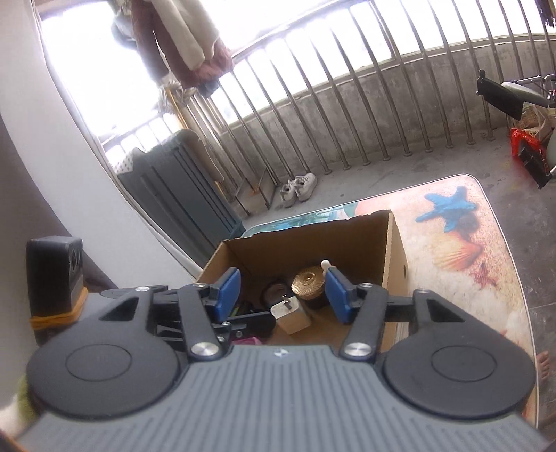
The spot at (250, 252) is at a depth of 48 cm.
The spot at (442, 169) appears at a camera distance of 125 cm.
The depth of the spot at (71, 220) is 76 cm.
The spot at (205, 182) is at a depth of 146 cm.
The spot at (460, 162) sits 120 cm from the camera.
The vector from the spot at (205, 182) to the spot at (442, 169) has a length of 137 cm.
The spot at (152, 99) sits 189 cm from the camera.
